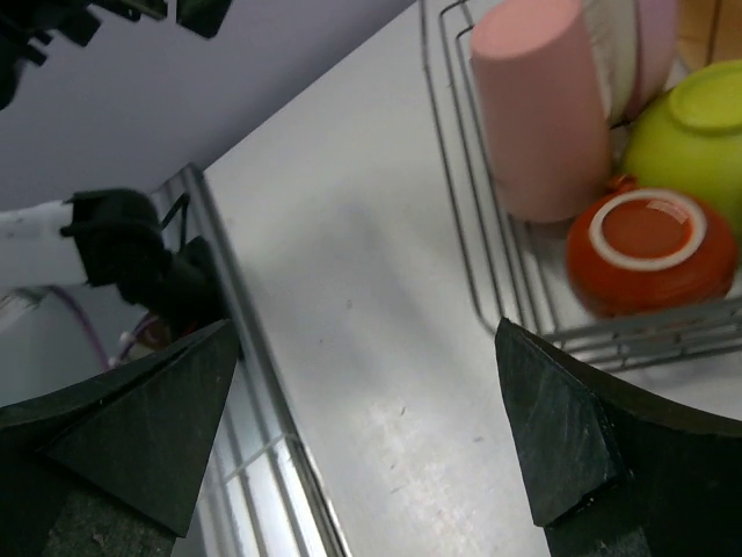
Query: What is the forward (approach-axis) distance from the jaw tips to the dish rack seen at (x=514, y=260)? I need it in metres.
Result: 0.158 metres from the fingertips.
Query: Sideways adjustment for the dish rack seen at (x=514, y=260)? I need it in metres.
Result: Looks like 0.109 metres to the right.
